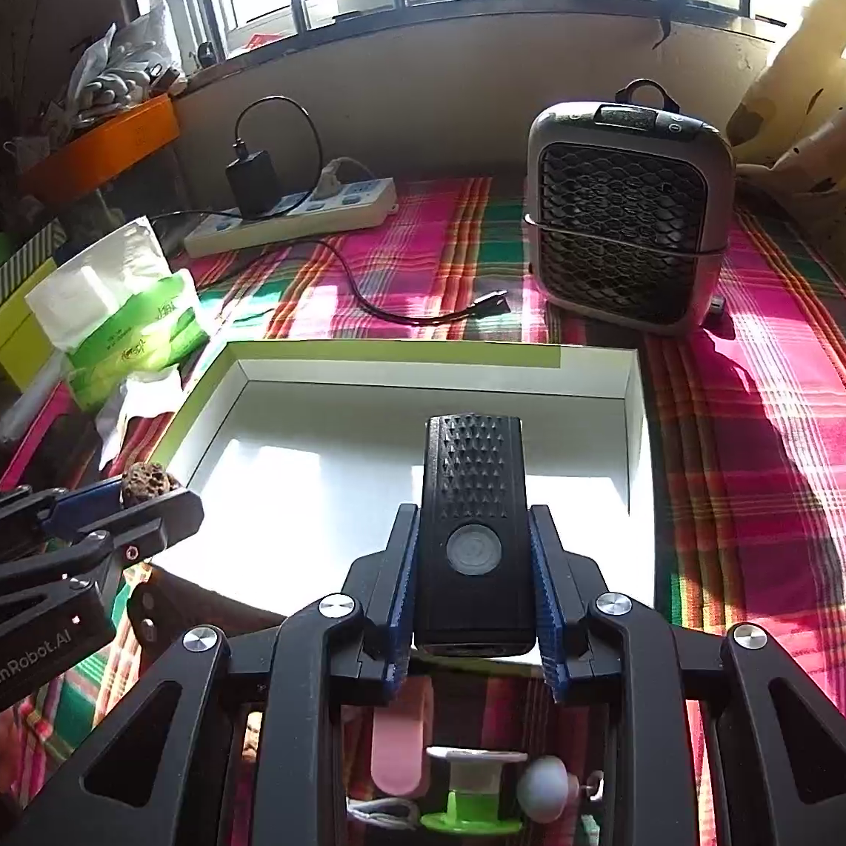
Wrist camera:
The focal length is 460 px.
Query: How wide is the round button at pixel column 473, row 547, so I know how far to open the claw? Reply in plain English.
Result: About 1.3 cm across.
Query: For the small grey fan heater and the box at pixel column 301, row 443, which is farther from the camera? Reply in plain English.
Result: The box lies farther out.
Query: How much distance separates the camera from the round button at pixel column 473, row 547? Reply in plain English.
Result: It's about 10.3 cm away.
